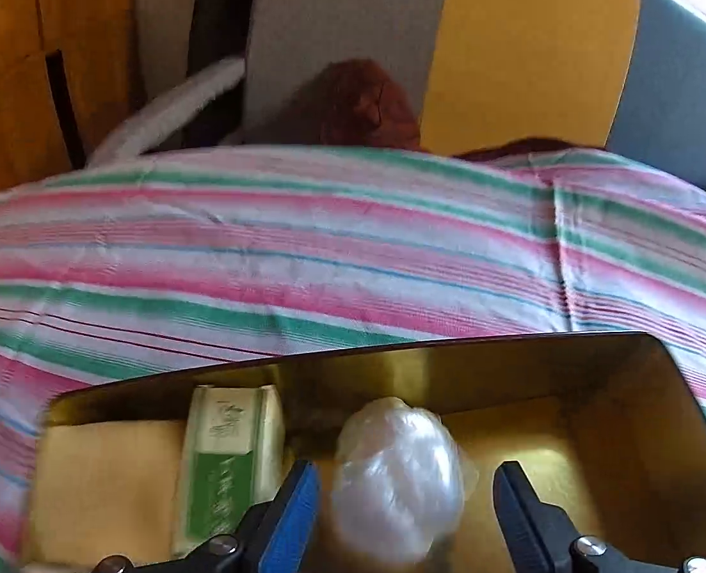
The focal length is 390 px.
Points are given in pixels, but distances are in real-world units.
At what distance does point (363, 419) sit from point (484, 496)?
0.221ft

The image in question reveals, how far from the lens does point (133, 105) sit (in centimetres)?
100.4

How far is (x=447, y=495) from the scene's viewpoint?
0.357 feet

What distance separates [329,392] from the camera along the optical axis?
5.91 inches

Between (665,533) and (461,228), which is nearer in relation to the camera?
(665,533)

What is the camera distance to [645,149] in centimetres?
63.6

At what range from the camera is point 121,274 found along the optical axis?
0.24m

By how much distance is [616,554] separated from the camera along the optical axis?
5.3 centimetres

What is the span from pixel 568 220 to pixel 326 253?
0.19 metres

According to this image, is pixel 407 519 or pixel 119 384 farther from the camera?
pixel 119 384

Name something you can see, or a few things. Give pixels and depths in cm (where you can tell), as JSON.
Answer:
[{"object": "green-and-white carton", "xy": [226, 462], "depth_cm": 11.9}, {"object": "crumpled clear-plastic ball", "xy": [399, 481]}, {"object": "dark-rimmed open box", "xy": [639, 430], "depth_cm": 14.9}]

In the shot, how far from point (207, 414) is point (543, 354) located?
13.5 cm

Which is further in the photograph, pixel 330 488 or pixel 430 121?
pixel 430 121

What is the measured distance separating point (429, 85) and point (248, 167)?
529 mm

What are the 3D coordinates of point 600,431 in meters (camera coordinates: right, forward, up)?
(0.127, 0.162, -0.070)

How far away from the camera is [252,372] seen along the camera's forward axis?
136mm

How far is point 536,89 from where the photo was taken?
2.116 ft

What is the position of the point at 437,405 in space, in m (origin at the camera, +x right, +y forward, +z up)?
(0.037, 0.165, -0.052)
